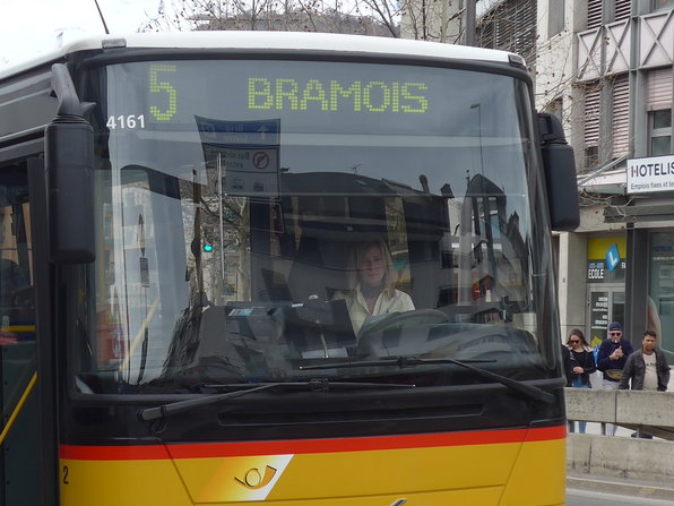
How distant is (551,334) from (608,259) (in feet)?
113

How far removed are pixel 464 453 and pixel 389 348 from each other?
60 cm

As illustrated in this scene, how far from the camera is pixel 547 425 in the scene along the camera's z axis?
8.05 meters

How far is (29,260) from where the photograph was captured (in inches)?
310

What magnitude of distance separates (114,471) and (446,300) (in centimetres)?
167

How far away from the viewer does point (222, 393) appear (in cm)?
726

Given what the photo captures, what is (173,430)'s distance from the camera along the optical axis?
721cm

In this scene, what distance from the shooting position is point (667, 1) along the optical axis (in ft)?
130

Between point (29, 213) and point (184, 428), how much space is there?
1342 millimetres

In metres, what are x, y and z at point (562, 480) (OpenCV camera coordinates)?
(1.05, 1.07, 8.29)

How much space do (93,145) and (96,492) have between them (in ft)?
4.76

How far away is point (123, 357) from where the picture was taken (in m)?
7.23

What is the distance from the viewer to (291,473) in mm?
7403

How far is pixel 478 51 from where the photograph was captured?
27.3 ft

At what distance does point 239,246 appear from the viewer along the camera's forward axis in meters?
7.34

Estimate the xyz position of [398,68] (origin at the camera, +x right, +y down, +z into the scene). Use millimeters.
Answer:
(278, -837, 7996)

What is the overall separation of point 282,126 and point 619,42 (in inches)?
1345

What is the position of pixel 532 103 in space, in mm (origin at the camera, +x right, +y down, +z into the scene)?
(917, -704, 8355)
